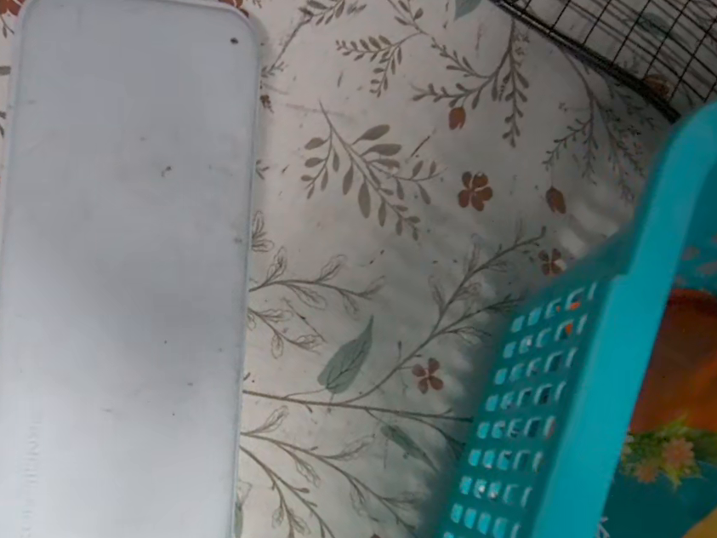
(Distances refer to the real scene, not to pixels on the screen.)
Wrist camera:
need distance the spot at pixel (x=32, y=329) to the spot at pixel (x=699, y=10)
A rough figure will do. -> 34 centimeters
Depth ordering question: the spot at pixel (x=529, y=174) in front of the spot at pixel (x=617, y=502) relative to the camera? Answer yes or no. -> No
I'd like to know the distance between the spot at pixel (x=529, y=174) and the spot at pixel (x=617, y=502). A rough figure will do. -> 14 centimeters
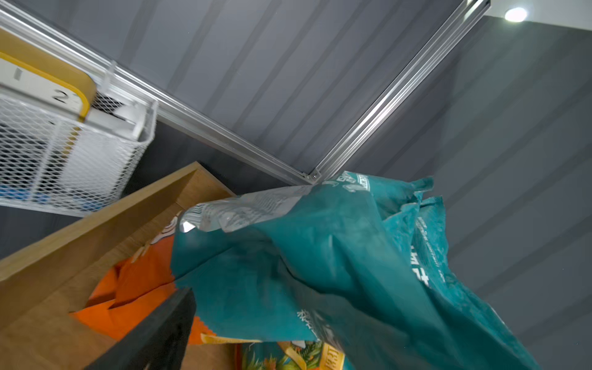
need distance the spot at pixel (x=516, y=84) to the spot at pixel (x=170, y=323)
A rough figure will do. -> 55 centimeters
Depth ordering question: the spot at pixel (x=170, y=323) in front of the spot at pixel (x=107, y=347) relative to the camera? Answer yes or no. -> Yes
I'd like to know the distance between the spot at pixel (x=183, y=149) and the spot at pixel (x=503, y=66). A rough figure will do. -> 59 centimeters
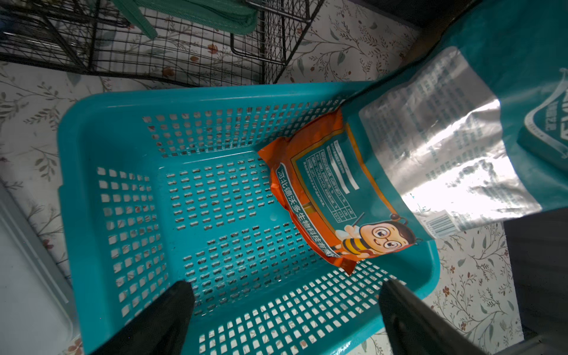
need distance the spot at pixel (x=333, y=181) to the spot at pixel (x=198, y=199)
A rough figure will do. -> 18 centimeters
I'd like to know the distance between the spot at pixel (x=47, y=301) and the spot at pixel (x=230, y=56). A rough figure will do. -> 34 centimeters
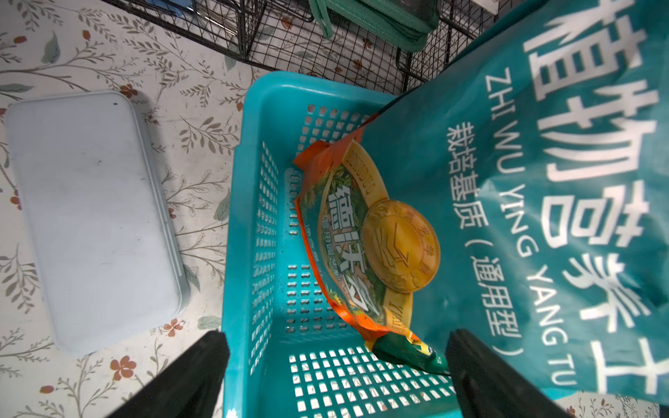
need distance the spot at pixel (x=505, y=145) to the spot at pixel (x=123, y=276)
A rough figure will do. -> 28 centimeters
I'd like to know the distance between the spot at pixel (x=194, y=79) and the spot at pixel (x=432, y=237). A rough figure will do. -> 30 centimeters
